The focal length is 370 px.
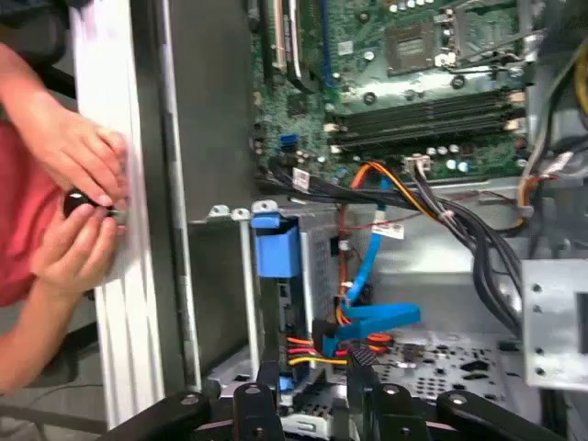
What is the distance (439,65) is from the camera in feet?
1.020

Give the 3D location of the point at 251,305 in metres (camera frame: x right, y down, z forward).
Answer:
(-0.028, 0.056, 0.250)

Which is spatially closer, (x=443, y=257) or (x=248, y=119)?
(x=443, y=257)

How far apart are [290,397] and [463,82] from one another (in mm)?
284

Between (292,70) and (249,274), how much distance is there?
18.0 cm

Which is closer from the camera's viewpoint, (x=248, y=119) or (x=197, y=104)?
(x=197, y=104)

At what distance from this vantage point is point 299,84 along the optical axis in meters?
0.321

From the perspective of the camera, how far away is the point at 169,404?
104mm

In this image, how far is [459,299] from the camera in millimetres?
333

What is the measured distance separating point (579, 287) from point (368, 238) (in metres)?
0.192

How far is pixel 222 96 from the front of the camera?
14.16 inches

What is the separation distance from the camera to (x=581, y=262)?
16.9cm

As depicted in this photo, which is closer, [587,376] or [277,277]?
[587,376]

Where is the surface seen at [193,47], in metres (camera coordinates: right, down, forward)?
(-0.085, -0.153, 0.313)

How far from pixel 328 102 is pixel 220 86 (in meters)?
0.107

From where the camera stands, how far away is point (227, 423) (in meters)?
0.101

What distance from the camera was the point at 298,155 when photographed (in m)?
0.359
